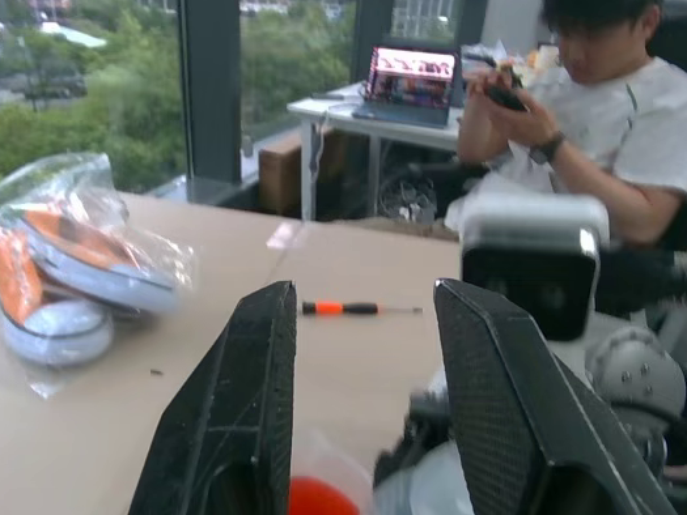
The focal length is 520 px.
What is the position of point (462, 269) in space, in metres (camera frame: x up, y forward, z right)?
(-0.004, 0.172, 0.039)

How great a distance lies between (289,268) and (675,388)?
0.446 metres

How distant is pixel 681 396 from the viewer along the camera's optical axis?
26.3 centimetres

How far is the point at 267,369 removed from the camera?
0.067m

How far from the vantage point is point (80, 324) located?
1.431ft

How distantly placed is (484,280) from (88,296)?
1.271 feet

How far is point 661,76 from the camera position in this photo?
0.997 metres

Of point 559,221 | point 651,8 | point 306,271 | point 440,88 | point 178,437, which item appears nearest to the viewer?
point 178,437

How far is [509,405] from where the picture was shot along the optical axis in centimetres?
6.5

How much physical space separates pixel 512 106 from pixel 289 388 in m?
0.933

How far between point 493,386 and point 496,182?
1066 mm

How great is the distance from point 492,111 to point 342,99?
0.550 metres

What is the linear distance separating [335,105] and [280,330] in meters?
1.311

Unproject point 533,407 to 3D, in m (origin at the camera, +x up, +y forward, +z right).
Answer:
(-0.018, 0.062, 0.022)

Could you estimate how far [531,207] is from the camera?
0.169 metres

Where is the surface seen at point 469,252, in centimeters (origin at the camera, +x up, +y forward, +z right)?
(0.1, 16.8, 4.0)

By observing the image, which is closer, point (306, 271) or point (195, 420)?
point (195, 420)

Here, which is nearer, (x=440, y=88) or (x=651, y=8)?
(x=651, y=8)

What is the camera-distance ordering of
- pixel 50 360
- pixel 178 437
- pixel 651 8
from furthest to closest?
pixel 651 8, pixel 50 360, pixel 178 437

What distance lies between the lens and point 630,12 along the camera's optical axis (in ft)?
3.035

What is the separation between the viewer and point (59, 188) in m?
0.520

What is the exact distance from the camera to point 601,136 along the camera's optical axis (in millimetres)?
1010

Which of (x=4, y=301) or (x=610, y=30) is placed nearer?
(x=4, y=301)
